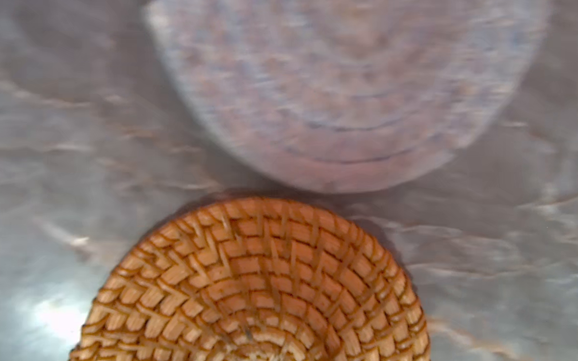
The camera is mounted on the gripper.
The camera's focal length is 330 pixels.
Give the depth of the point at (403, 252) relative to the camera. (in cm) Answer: about 10 centimetres
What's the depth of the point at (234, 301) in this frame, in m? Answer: about 0.09 metres
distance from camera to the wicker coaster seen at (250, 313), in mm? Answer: about 91 millimetres
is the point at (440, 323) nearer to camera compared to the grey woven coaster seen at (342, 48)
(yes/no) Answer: no
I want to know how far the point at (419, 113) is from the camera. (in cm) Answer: about 9 centimetres
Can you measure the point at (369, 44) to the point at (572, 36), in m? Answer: about 0.06 metres
